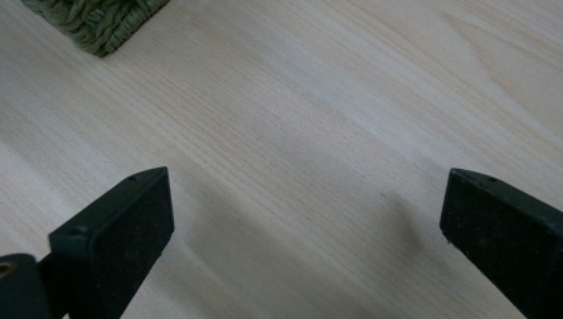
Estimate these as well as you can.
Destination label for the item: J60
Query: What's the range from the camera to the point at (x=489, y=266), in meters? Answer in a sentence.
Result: It's 0.07 m away.
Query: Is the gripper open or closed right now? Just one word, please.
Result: Open
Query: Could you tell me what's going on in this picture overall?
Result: The camera looks down at a pale wooden surface with visible diagonal grain. Two dark gripper fingers reach in from the left and right edges with nothing between them. A corner of something green and woven shows at the top left.
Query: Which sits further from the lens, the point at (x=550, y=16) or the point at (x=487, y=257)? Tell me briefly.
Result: The point at (x=550, y=16), by depth.
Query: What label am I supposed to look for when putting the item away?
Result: The item should go to the place labelled J60.
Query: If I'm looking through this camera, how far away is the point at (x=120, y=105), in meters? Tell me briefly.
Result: Estimated at 0.12 m.
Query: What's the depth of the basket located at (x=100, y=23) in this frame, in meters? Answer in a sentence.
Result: I'd estimate 0.12 m.
